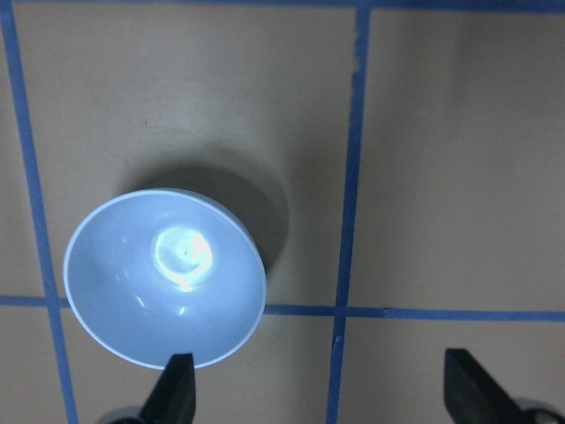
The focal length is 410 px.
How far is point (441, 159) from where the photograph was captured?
292 millimetres

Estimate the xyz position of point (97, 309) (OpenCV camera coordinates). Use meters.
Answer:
(-0.131, 0.068, 0.283)

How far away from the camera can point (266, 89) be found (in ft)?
0.905

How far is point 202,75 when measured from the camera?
0.894 feet

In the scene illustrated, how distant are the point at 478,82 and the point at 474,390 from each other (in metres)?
0.219

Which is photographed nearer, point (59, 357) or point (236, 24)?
point (236, 24)

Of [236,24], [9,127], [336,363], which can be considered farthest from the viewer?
[336,363]

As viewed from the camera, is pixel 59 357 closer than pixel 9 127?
No

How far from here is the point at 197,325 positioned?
31.1 centimetres

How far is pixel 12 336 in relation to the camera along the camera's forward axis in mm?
342

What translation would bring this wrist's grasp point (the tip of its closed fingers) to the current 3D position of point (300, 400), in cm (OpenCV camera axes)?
(0.1, 11.1, 20.4)

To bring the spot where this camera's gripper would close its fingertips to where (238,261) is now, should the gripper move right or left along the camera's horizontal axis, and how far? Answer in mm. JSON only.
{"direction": "left", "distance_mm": 46}

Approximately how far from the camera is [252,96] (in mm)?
277

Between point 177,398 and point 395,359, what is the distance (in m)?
0.269

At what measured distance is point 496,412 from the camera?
111mm

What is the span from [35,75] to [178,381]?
245mm

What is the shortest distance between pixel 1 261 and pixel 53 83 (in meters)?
0.148

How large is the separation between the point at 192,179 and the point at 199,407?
0.698 ft

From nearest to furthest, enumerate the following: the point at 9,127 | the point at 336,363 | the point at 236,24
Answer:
the point at 236,24 → the point at 9,127 → the point at 336,363

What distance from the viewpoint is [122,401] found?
0.368 metres

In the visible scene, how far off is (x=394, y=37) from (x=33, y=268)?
0.317 metres

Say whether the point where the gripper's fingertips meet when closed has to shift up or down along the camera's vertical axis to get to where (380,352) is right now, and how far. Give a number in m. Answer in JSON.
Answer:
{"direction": "down", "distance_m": 0.062}

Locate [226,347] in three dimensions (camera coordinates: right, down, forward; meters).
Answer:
(-0.043, 0.097, 0.291)

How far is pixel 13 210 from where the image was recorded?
0.304 metres

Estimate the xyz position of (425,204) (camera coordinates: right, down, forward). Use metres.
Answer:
(0.104, -0.005, 0.303)

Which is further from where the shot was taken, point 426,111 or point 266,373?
point 266,373

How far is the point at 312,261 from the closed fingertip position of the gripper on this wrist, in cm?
16.0
